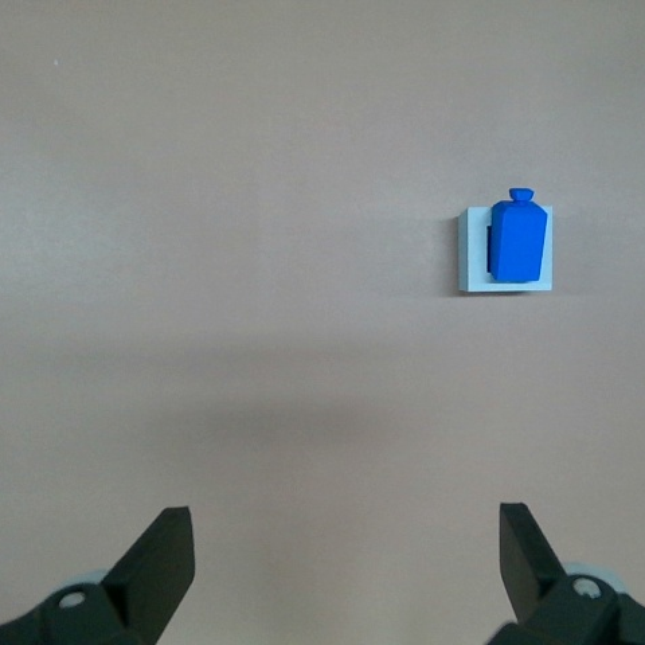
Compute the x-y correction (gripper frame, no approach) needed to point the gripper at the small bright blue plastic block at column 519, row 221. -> right 141 mm and up 107 mm
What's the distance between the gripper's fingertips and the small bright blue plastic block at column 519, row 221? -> 411 mm
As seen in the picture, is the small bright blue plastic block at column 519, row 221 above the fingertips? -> yes
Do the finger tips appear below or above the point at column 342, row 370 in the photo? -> below
